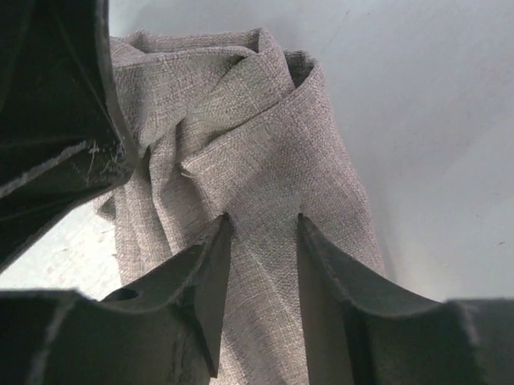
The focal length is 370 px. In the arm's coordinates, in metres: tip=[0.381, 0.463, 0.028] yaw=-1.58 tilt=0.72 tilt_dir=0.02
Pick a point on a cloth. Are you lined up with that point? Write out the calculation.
Cloth: at (243, 156)
Spot straight below the gripper: (262, 223)
Offset right in the image ≈ -0.006 m
Offset up in the image ≈ 0.028 m
Image right, in the arm's axes = (cos(yaw), sin(yaw)) = (cos(-1.58), sin(-1.58)) = (-0.009, -1.000)
Image up, in the arm's axes = (-sin(yaw), cos(yaw)) = (1.000, -0.009)
Move = offset right × image right + offset up × image up = -0.006 × (-0.009, -1.000) + 0.028 × (1.000, -0.009) = (0.028, 0.006) m
Target = tip + move = (0.381, 0.463) + (0.028, 0.006) = (0.409, 0.469) m
Distance to move = √(0.028² + 0.006²) = 0.029 m
Lined up (within 0.02 m)? 0.029 ≥ 0.02, so no
